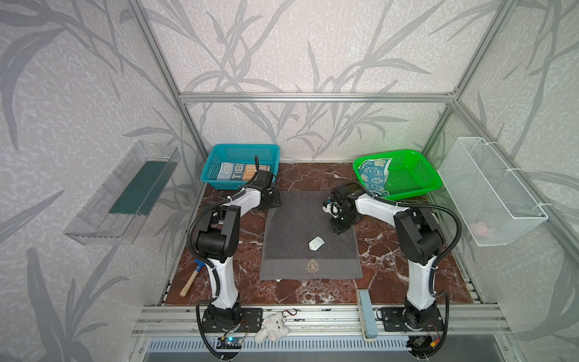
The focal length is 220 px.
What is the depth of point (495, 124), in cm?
79.8
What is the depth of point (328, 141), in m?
1.190
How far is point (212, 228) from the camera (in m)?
0.557
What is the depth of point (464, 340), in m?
0.725
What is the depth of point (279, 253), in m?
0.898
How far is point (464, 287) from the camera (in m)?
0.828
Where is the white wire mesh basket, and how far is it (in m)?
(497, 210), 0.637 m
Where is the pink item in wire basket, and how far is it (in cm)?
(480, 228), 73.8 cm
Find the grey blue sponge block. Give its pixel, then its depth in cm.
(370, 323), 69.8 cm
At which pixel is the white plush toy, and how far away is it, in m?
(273, 326), 0.707 m
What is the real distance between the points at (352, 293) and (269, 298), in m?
0.301
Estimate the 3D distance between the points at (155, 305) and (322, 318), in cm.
62.4
